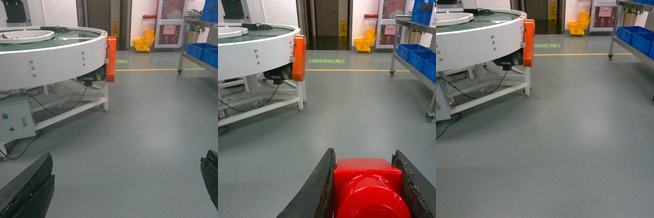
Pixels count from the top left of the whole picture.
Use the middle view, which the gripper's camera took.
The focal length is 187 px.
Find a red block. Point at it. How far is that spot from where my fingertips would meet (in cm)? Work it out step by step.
Where the fingertips would meet: pixel (361, 157), depth: about 10.1 cm
Red block: pixel (367, 185), depth: about 7.0 cm
Ahead = object depth - fingertip depth = 7.0 - 10.1 = -3.1 cm
Right of the fingertips: about 0.0 cm
Down from the fingertips: about 0.3 cm
Straight-line distance = sqrt(ahead^2 + right^2 + down^2) = sqrt((-3.1)^2 + 0.0^2 + 0.3^2) = 3.1 cm
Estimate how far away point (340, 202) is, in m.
0.077
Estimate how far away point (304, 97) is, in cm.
232.6
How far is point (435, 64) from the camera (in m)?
2.190
